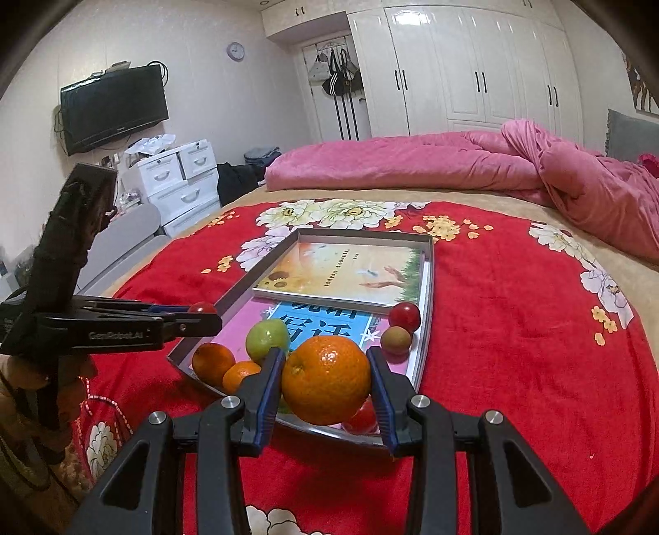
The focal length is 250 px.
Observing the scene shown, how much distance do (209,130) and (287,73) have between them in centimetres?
164.9

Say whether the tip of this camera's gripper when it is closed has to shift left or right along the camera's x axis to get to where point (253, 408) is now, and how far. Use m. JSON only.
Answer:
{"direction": "left", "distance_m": 0.025}

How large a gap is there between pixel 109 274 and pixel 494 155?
163.6 centimetres

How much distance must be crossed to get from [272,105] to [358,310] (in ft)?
9.804

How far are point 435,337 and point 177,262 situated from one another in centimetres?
47.8

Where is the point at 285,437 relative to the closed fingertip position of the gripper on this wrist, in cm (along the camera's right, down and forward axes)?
(-3.3, 8.1, 4.2)

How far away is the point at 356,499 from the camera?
125 millimetres

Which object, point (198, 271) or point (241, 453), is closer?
point (241, 453)

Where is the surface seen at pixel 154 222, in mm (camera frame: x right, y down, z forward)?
(-934, -358, 1104)

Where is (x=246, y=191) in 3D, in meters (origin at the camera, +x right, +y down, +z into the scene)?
(-0.564, -0.685, 1.632)

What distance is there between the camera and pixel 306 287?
1.021 ft

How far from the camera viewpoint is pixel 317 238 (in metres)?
0.419

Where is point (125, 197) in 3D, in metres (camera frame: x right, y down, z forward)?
(-1.125, -0.509, 1.014)

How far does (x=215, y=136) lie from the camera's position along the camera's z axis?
5.788 feet

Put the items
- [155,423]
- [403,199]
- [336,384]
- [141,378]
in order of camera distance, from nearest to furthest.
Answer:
[155,423], [336,384], [141,378], [403,199]

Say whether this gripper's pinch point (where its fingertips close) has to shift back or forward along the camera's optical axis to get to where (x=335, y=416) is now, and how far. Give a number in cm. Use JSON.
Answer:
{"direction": "back", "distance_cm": 3.7}

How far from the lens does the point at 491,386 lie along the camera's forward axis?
0.167 meters

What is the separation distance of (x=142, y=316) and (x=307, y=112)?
146.56 inches

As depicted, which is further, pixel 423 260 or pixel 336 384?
pixel 423 260

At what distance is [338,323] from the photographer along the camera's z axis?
0.875 ft

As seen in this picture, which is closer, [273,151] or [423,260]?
[423,260]

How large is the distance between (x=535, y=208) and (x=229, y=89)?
8.393 ft

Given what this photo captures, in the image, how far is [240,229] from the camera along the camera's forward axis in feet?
1.760

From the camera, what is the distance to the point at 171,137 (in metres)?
1.131

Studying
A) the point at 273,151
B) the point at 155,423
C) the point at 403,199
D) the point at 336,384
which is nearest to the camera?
the point at 155,423

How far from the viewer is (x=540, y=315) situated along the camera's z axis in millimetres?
202

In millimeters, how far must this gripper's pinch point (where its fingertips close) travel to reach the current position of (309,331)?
134
